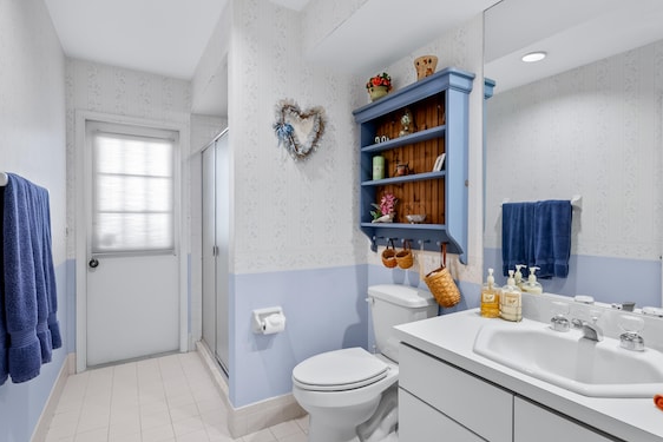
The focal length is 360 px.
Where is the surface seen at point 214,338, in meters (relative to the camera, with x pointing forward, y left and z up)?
(2.90, 0.94, -0.94)

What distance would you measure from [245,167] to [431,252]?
114 centimetres

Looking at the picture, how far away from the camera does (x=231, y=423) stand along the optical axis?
2031 mm

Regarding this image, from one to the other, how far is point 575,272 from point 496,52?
40.1 inches

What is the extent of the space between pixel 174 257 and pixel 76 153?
1.10 m

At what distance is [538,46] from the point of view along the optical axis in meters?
1.48

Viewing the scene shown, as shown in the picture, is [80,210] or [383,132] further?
[80,210]

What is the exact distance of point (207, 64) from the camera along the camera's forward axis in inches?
104

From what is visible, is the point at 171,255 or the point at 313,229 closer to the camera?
the point at 313,229

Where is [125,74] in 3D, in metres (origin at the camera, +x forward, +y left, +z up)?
(3.01, 1.70, 1.21)

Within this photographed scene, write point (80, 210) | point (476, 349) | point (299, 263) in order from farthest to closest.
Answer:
point (80, 210)
point (299, 263)
point (476, 349)

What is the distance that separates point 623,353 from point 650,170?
1.89ft

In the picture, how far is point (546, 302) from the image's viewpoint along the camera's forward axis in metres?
1.44

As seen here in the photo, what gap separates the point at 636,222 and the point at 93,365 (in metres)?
3.61

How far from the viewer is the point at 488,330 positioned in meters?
1.29

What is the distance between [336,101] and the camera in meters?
2.36

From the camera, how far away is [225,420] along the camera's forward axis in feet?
7.11

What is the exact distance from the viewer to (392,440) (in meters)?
1.77

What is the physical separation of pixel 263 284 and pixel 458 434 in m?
1.28

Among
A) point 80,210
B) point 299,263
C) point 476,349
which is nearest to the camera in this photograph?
point 476,349

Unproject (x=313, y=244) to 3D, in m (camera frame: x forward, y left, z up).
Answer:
(2.27, 0.11, -0.15)

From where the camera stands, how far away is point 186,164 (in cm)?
323

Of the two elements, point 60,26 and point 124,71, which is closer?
point 60,26
